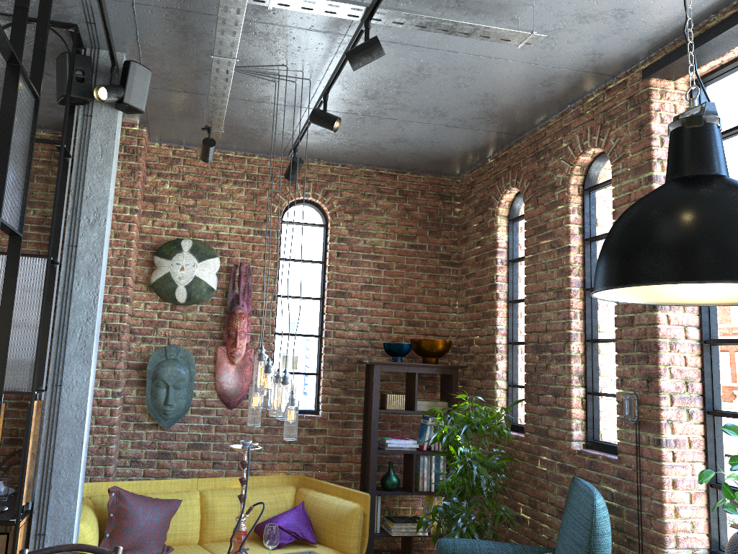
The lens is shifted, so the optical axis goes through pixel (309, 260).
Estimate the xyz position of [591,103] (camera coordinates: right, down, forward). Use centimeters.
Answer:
(169, -94, 381)

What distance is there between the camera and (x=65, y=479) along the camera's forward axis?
3.25 m

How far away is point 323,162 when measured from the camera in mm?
5376

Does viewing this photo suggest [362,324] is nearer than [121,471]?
No

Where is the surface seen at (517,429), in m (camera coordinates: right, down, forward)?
(1.48, 1.20, 4.52)

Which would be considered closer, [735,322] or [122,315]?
[735,322]

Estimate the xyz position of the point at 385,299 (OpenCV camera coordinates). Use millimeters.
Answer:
(647, 327, 5314)

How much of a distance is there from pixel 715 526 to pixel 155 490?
11.0 feet

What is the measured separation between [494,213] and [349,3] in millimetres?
2578

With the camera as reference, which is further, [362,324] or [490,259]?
[362,324]

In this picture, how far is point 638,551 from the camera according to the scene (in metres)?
3.11

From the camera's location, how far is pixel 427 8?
9.90ft

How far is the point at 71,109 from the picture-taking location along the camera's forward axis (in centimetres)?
352

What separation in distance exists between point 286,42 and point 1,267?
1857mm

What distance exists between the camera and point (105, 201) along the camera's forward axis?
349 centimetres

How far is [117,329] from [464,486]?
8.41 ft

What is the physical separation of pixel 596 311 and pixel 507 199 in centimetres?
128

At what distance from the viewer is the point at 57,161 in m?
4.94

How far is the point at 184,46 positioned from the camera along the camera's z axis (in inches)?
138

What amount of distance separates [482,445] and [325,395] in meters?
1.26

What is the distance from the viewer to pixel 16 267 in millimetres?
2569

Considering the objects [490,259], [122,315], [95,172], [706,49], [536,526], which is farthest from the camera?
[490,259]

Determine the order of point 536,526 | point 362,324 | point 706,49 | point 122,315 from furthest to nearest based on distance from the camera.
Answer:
point 362,324 > point 122,315 > point 536,526 > point 706,49
